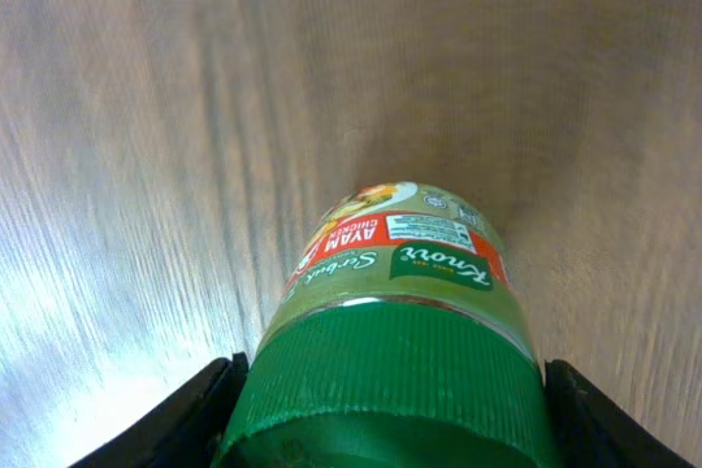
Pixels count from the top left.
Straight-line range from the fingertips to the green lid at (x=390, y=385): 3.5 cm.
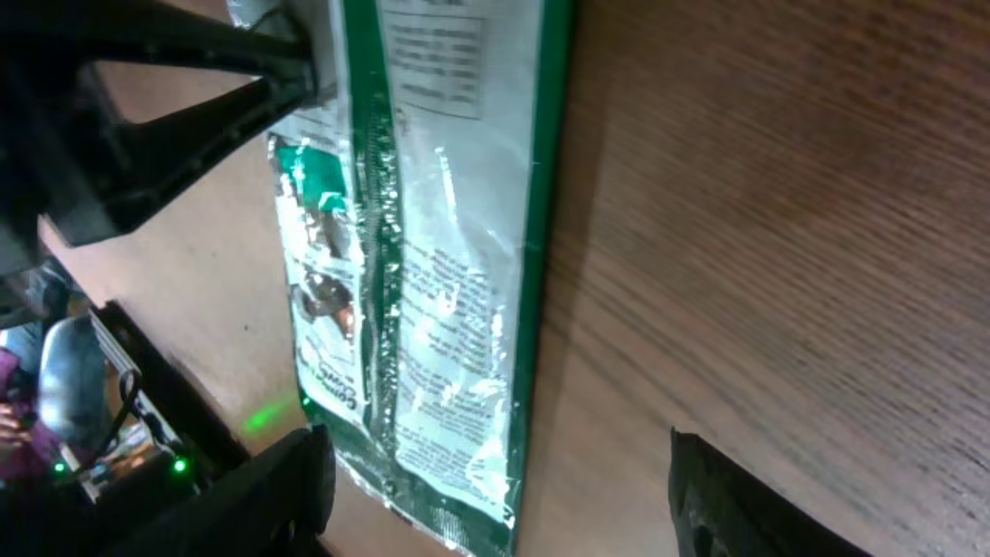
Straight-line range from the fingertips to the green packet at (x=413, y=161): 9.9 cm.
